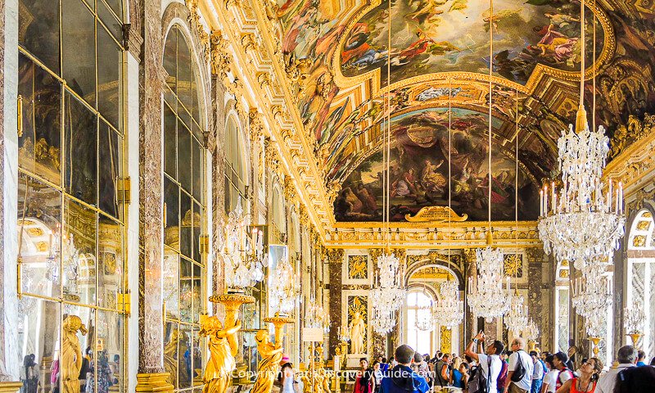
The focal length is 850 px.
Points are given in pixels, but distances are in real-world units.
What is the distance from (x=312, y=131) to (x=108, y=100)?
17430 mm

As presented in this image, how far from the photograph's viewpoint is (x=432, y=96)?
3064cm

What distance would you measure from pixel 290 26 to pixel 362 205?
19233 mm

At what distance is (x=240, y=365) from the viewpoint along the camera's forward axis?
14086 mm

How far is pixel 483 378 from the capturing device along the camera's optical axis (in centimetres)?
1341

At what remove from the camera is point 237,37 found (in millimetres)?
13469

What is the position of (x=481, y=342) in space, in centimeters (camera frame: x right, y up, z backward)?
(273, -260, -1516)

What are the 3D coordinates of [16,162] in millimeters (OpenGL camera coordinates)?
(-1890, 207, -5184)

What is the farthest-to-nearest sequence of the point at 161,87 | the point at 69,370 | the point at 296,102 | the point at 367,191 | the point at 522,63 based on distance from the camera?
the point at 367,191
the point at 522,63
the point at 296,102
the point at 161,87
the point at 69,370

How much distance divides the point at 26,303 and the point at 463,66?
23546mm

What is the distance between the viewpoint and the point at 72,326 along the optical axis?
6.28m

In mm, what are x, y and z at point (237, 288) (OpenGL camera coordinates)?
(-895, -920, -8508)

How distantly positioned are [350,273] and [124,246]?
29.3 m

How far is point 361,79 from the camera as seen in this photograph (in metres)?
25.5

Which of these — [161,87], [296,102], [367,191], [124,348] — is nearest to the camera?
[124,348]

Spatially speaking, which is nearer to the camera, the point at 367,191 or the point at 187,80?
the point at 187,80

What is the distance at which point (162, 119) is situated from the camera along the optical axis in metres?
9.17

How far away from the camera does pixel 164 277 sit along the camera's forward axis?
9.31 meters

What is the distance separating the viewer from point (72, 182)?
20.9 ft

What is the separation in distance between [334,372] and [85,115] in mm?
19752

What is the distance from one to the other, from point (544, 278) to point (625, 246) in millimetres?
12441

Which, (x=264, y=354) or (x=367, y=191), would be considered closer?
(x=264, y=354)
